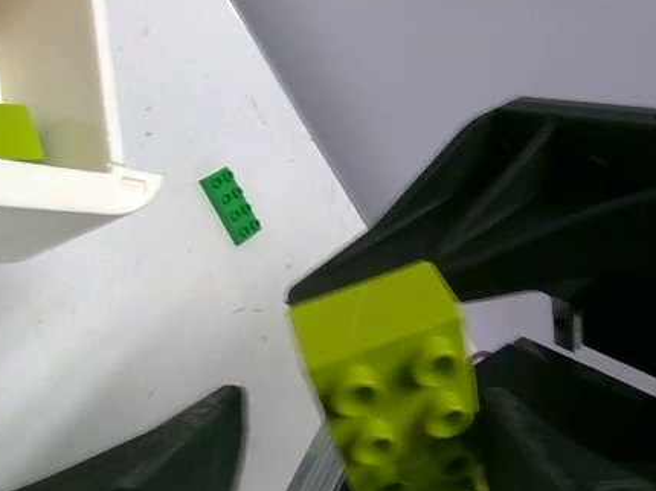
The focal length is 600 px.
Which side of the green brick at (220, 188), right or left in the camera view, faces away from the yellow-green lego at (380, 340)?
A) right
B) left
B
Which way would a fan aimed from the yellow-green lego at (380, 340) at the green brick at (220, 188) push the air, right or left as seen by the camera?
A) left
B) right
A
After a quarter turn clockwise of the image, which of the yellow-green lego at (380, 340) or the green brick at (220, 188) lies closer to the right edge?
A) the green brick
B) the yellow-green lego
A
